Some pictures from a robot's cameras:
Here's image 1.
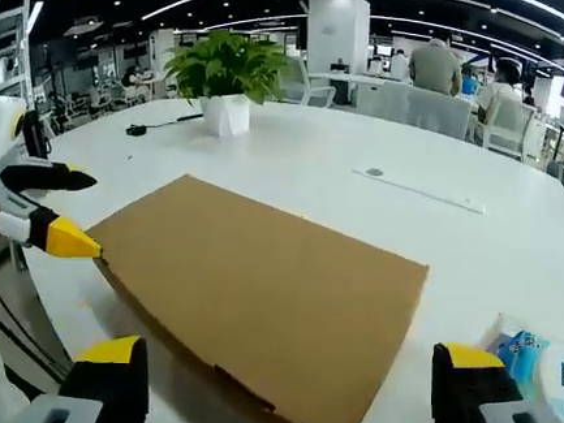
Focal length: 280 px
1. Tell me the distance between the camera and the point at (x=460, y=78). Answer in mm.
2015mm
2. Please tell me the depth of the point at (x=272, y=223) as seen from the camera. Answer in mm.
241mm
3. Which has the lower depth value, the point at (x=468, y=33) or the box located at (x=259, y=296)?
the box located at (x=259, y=296)
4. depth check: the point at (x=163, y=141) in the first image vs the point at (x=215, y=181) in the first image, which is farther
the point at (x=163, y=141) in the first image
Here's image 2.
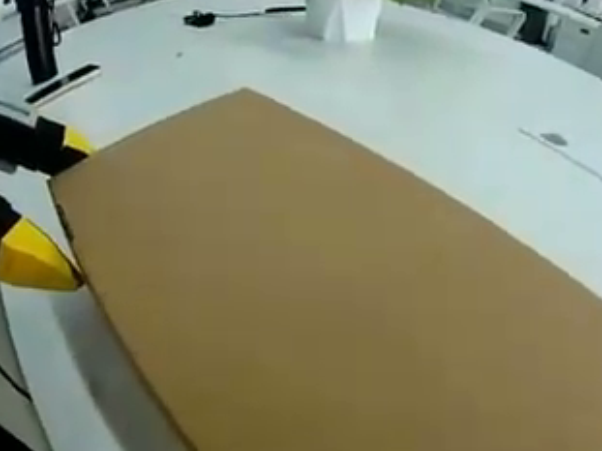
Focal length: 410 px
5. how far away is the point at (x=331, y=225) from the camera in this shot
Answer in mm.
160mm
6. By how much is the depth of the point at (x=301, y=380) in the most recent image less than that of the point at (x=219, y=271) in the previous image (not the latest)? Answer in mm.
83mm
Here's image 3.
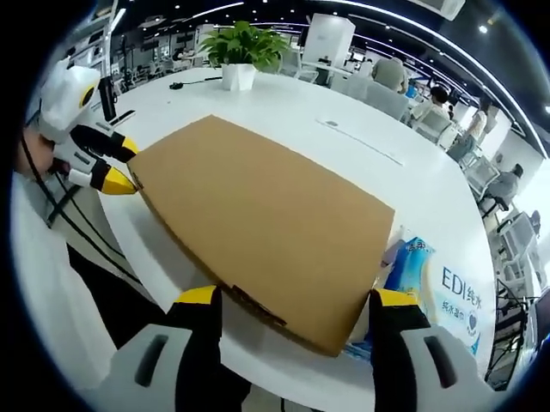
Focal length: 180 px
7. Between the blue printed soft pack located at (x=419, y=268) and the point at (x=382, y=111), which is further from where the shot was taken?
the point at (x=382, y=111)
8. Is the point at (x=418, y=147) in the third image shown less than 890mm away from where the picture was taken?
yes
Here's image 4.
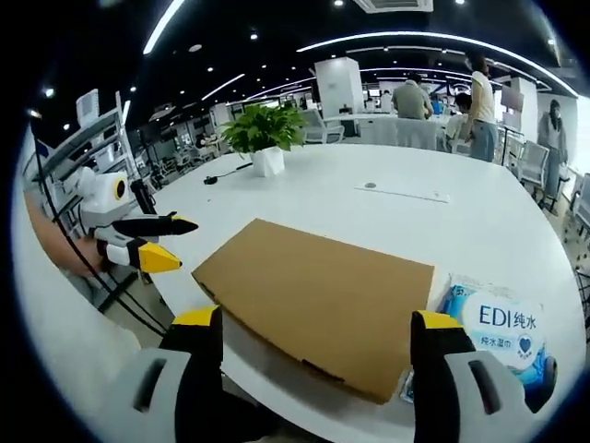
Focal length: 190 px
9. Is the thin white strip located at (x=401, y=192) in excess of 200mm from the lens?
yes
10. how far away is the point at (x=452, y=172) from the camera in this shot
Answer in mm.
457mm
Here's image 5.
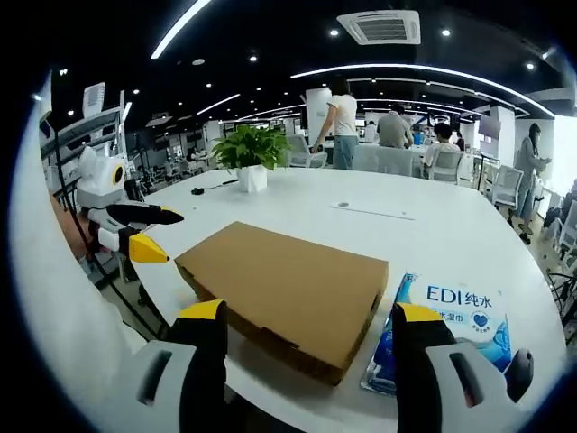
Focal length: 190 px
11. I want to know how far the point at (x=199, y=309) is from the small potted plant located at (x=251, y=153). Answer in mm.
784mm
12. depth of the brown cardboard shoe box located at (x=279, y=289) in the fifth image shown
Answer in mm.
203mm
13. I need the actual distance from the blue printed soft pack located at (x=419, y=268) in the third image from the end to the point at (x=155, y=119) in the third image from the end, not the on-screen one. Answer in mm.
696mm
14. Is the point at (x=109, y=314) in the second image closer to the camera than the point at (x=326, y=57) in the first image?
yes
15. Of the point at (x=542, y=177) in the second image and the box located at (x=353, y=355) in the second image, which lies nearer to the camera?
the box located at (x=353, y=355) in the second image
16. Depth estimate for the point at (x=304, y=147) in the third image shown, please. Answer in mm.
390mm
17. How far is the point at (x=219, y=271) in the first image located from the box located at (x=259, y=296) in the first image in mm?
39mm
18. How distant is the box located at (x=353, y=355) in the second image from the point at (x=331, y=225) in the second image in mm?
58mm
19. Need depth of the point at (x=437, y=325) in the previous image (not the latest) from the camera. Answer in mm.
75mm
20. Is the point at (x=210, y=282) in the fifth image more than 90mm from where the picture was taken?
yes
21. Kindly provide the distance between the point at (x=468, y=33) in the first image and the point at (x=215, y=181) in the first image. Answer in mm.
6911mm
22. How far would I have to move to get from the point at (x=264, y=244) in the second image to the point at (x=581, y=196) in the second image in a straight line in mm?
371mm
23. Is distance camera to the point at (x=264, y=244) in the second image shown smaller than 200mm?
yes
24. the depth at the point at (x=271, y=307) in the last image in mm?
180mm
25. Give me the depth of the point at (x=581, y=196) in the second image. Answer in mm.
359mm
